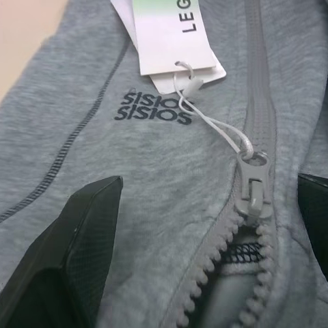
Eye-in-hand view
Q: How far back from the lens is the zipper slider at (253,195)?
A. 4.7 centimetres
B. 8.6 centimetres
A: B
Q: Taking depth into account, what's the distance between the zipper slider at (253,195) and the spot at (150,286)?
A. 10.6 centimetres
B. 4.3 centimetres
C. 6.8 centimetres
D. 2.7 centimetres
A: B
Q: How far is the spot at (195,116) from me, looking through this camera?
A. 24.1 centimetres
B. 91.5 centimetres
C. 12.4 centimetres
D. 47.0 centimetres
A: C
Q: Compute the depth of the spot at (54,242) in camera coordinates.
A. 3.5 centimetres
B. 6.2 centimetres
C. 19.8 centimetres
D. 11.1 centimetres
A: B
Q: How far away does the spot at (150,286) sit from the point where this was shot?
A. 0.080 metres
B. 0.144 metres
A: A
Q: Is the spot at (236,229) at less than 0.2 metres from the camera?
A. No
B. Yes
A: B
